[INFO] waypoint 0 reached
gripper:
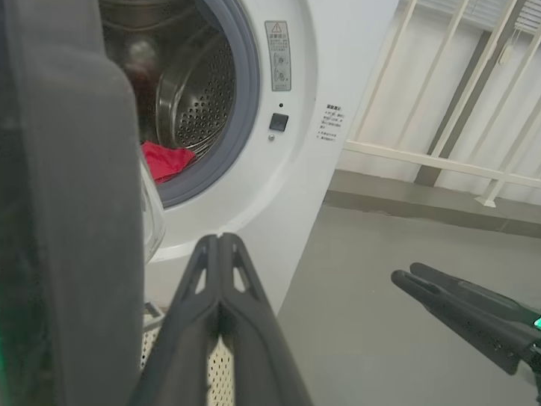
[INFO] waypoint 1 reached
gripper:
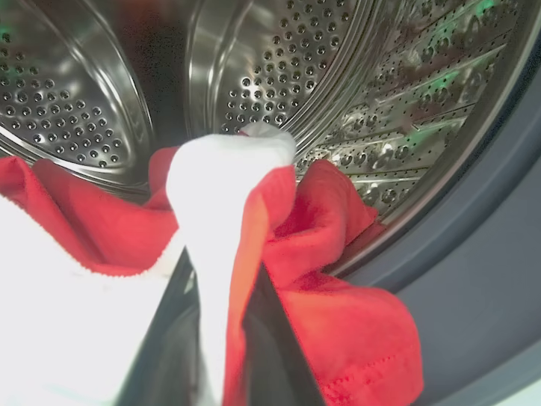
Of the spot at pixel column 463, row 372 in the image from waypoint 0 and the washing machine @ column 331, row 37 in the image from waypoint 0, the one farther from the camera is the spot at pixel column 463, row 372 in the image from waypoint 0.
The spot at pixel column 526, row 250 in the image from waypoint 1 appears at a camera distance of 153 mm.
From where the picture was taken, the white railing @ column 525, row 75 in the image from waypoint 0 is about 1588 mm away.
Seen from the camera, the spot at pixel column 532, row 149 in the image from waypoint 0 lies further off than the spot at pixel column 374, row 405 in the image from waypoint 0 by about 989 mm.
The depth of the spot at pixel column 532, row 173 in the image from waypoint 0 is 1830 mm.
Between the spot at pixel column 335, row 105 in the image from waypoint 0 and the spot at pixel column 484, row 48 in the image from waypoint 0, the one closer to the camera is the spot at pixel column 335, row 105 in the image from waypoint 0.
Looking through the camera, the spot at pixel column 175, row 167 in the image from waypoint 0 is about 568 mm away.
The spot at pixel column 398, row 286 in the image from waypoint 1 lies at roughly 190 mm from the camera.
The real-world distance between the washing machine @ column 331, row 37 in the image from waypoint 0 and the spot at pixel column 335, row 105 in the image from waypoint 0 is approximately 83 mm.
